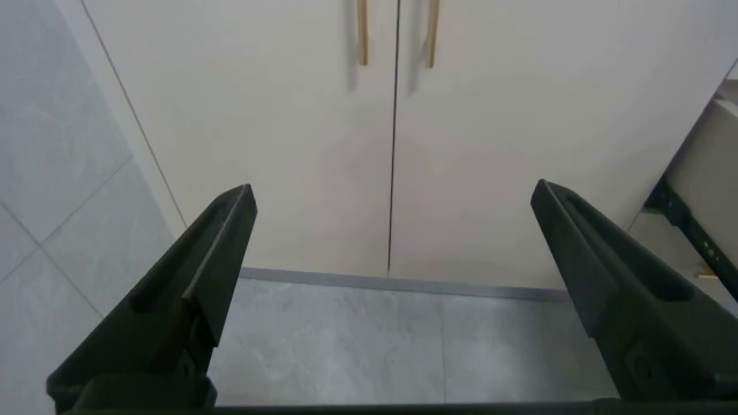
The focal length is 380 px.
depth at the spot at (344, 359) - 76.1 centimetres
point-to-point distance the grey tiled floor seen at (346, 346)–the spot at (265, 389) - 17.7 centimetres
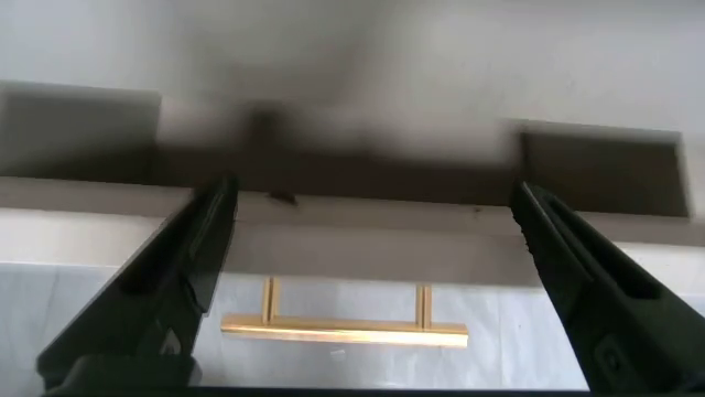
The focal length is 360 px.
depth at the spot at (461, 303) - 67.0 centimetres
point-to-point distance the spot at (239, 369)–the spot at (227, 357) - 2.9 centimetres
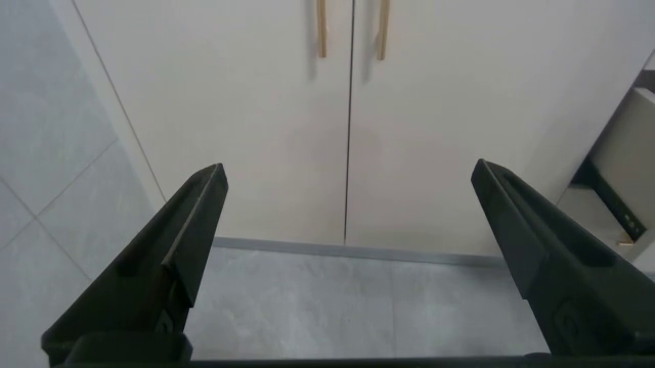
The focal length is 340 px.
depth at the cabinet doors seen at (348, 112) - 55.0 centimetres
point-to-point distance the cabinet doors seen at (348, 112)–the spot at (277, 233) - 35.2 centimetres
